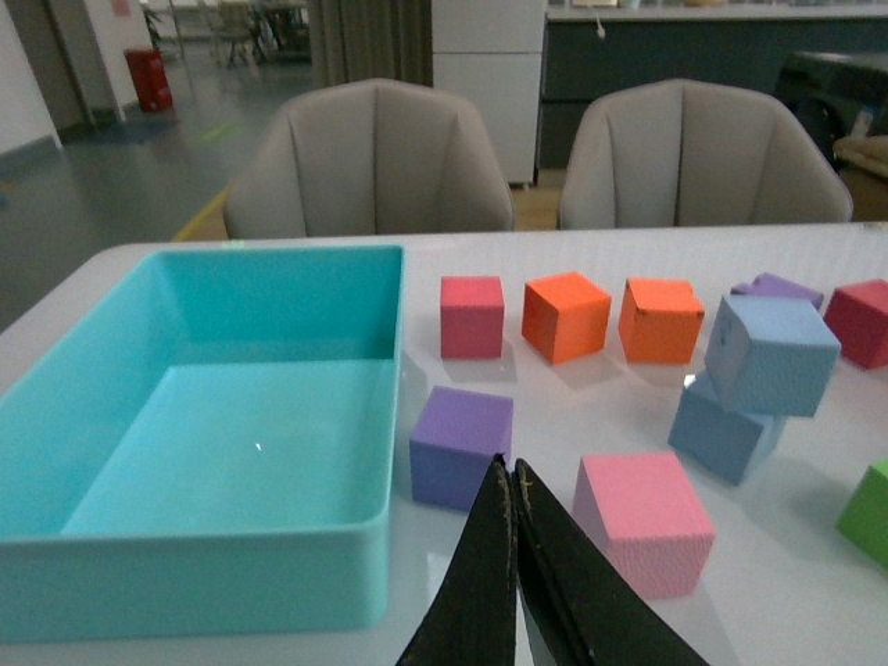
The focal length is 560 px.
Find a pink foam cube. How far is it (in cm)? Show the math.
Location: (643, 521)
Endpoints: (607, 453), (682, 594)
Apparent size = √((682 - 607)² + (594 - 453)²) = 160 px
Physical size ≈ 9.0 cm
Distance = focal length × physical size / apparent size = 560 × 9.0 / 160 = 31.5 cm
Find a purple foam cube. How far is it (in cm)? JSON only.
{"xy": [458, 444], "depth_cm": 34.9}
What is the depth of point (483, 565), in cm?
7.2
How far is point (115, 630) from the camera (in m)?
0.297
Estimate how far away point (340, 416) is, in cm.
46.9
